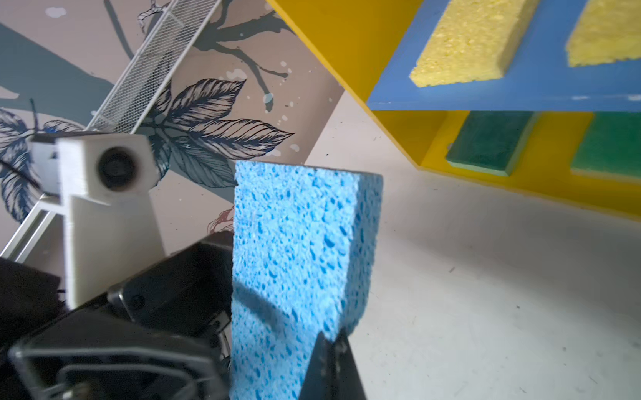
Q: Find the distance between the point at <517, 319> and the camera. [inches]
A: It's roughly 9.1 inches from the lens.
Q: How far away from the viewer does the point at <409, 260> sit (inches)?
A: That's 13.1 inches.
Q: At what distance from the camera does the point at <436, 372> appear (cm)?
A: I'd say 25.9 centimetres.
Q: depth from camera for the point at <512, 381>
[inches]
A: Approximately 8.5 inches.
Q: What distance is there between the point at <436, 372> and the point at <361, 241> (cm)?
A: Best guess: 25.4 centimetres.
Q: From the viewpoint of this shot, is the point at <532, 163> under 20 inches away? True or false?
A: true
